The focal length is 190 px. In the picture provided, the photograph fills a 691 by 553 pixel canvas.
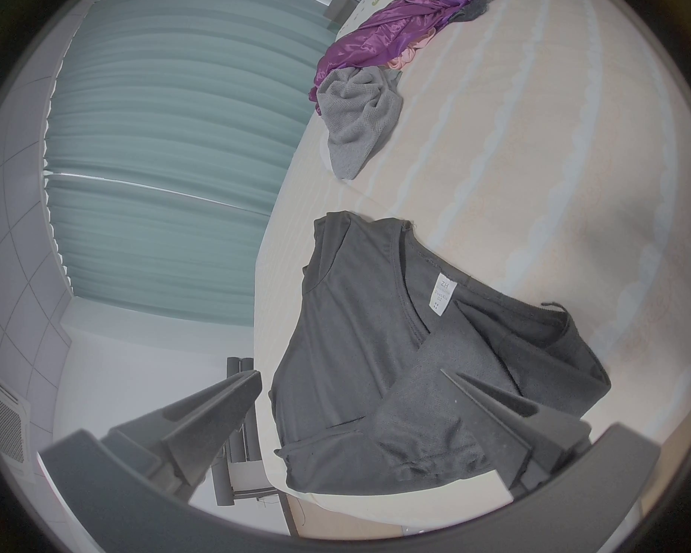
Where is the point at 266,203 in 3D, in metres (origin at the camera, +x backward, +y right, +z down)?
(-1.457, -0.647, -0.596)

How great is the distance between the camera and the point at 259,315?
91.8 cm

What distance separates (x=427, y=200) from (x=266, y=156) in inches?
56.90

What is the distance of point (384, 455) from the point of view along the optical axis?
0.481 feet

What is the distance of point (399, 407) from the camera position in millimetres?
155

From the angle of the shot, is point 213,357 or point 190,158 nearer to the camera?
point 190,158

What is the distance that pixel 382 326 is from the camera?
8.12 inches

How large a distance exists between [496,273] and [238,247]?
1931 millimetres

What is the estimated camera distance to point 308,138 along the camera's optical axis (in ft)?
2.470

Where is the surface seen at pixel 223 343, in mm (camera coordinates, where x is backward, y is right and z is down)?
(-2160, -1578, 861)

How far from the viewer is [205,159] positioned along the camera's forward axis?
1067 mm

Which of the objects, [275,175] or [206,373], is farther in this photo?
[206,373]

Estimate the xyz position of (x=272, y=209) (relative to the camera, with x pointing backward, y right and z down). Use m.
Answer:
(-1.504, -0.610, -0.561)

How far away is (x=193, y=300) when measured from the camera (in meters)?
1.914

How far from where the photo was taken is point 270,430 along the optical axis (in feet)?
1.673

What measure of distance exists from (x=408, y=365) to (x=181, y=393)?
2566 mm

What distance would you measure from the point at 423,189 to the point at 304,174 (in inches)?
23.63

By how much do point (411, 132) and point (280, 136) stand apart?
1.326 metres

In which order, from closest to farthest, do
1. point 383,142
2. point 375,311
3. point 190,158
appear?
point 375,311, point 383,142, point 190,158

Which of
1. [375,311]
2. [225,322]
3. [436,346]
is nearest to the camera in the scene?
[436,346]

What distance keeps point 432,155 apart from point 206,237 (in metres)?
1.884

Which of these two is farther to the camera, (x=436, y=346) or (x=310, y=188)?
(x=310, y=188)

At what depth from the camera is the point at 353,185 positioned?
328 millimetres
